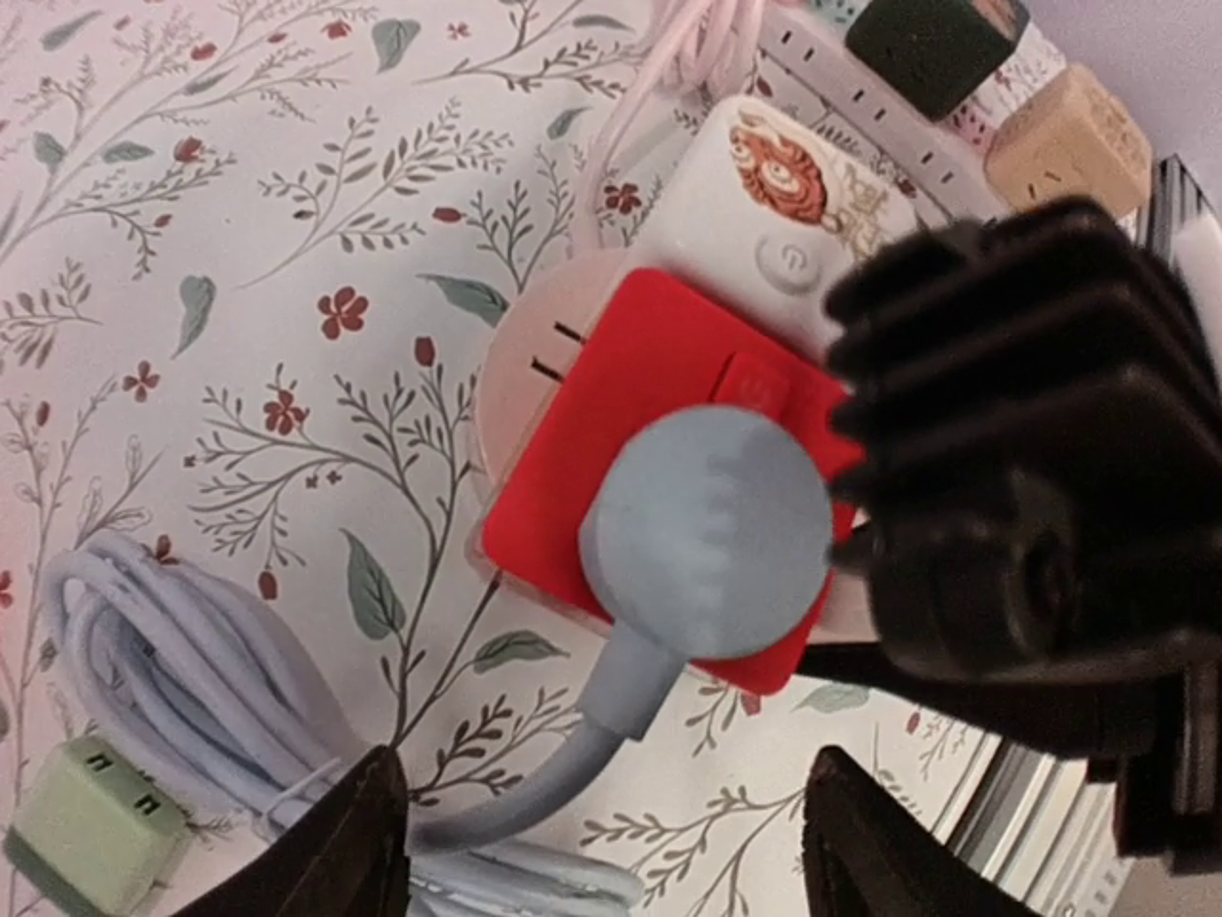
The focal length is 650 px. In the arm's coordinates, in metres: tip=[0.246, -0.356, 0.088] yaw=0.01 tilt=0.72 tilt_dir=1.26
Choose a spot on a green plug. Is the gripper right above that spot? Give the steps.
Green plug: at (96, 831)
Where the gripper would land: (524, 706)
Offset right in the picture ≈ -0.118 m
Offset up in the picture ≈ -0.040 m
Picture right, in the arm's axes = (cos(yaw), sin(yaw)) = (cos(0.01), sin(0.01)) = (1.000, 0.010)
Picture up, in the arm's axes = (-sin(yaw), cos(yaw)) = (-0.010, 1.000)
Move = offset right × picture right + offset up × picture up = -0.118 × (1.000, 0.010) + (-0.040) × (-0.010, 1.000) = (-0.118, -0.041) m
New position = tip + move = (0.246, -0.356) + (-0.118, -0.041) = (0.128, -0.397) m
Distance to move = √((-0.118)² + (-0.041)²) = 0.125 m
Lined up (within 0.02 m)? 0.125 ≥ 0.02, so no
